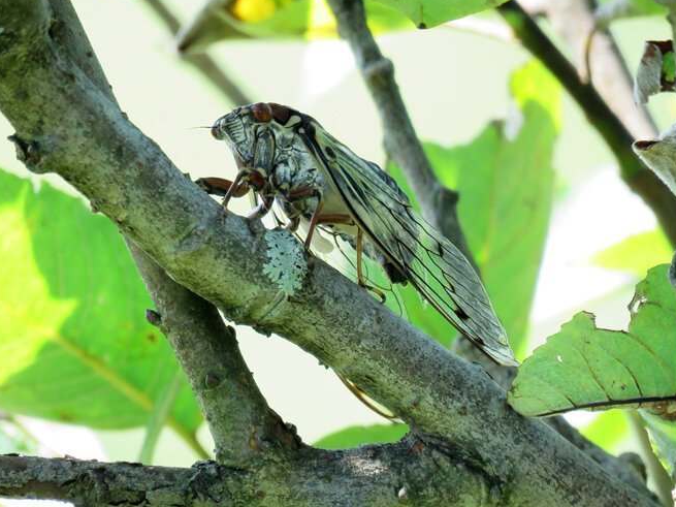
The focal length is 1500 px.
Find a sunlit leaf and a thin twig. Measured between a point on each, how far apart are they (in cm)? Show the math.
Sunlit leaf: at (504, 198), depth ~ 23.1 cm
Thin twig: at (598, 120), depth ~ 21.7 cm
Offset in the image plane ~ 1.7 cm
Depth offset = 23.1 - 21.7 = 1.4 cm
Straight-line distance = sqrt(offset in the image plane**2 + depth offset**2) = sqrt(1.7**2 + 1.4**2) = 2.2 cm
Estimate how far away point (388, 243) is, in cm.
17.7
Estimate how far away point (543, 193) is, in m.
0.23
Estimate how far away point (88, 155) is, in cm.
13.5
